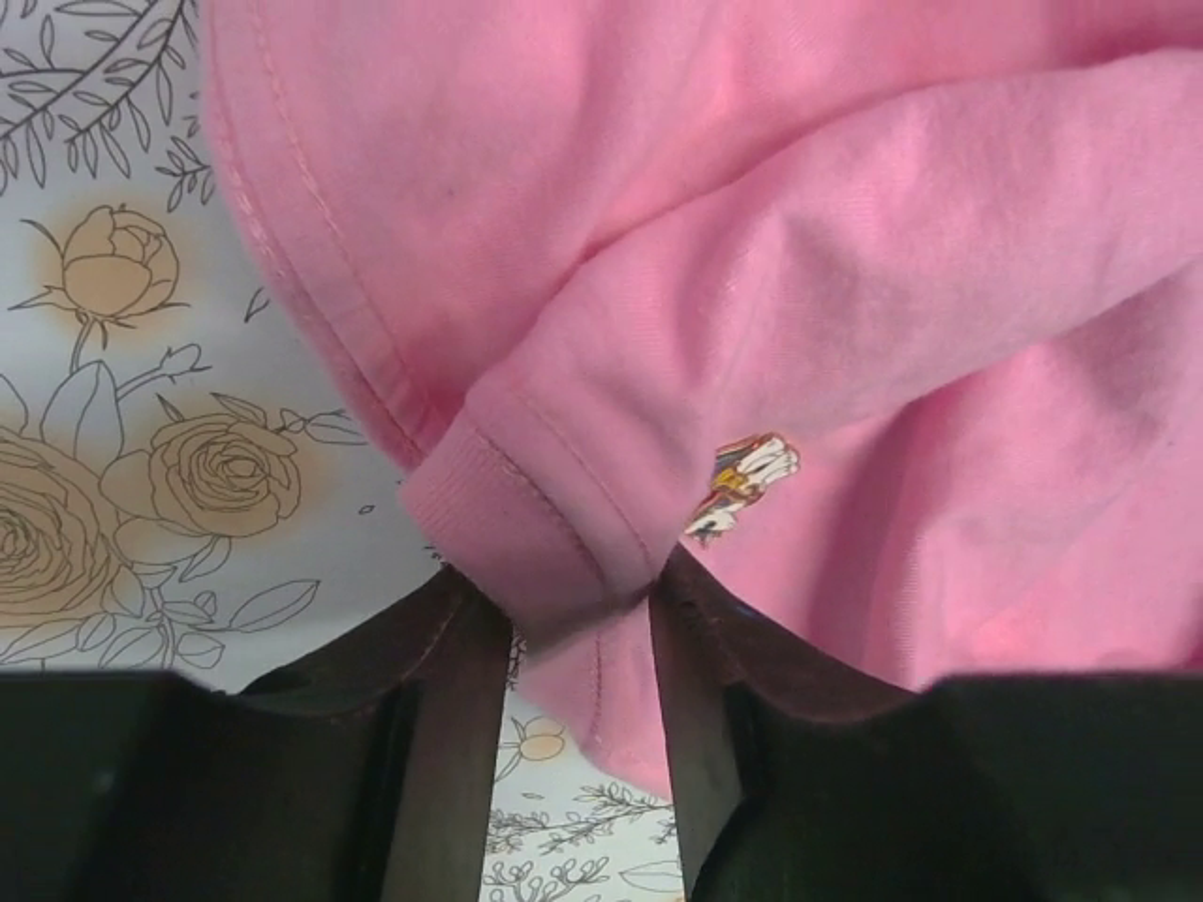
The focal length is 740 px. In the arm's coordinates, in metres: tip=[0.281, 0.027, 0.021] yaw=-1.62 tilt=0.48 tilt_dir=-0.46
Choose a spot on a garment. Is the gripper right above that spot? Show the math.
Garment: at (812, 286)
Where the gripper would land: (579, 546)
Gap right in the image ≈ 0.025 m
Gap up in the image ≈ 0.058 m
Image right, in the arm's axes = (cos(yaw), sin(yaw)) = (cos(-1.62), sin(-1.62)) = (-0.049, -0.999)
Image up, in the arm's axes = (-sin(yaw), cos(yaw)) = (0.999, -0.049)
Move = gap right × image right + gap up × image up = 0.025 × (-0.049, -0.999) + 0.058 × (0.999, -0.049) = (0.057, -0.028) m
Target = tip + move = (0.281, 0.027) + (0.057, -0.028) = (0.338, -0.001) m
Distance to move = √(0.057² + (-0.028)²) = 0.064 m
Lined up (within 0.02 m)? 0.064 ≥ 0.02, so no
